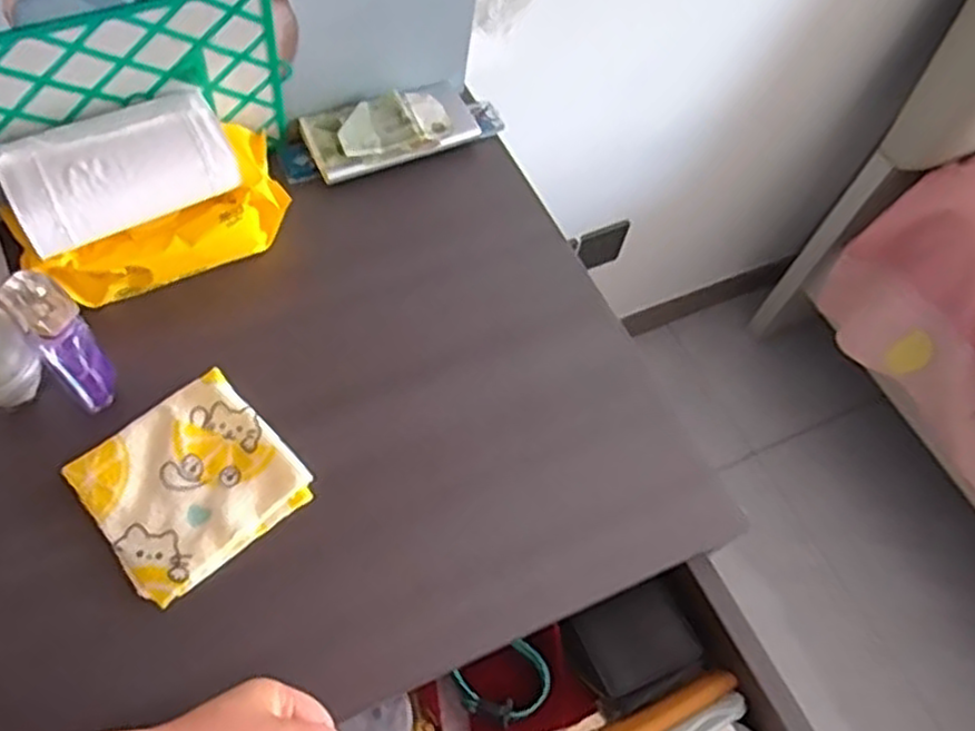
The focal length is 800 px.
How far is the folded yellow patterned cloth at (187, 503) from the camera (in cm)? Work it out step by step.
Edge pixels: (107, 542), (274, 431)
Physical size ≈ 13.8 cm
Apparent size = √((274 − 107)² + (542 − 431)²) = 201 px
Distance = focal length × physical size ÷ apparent size = 800 × 13.8 ÷ 201 = 54.9 cm
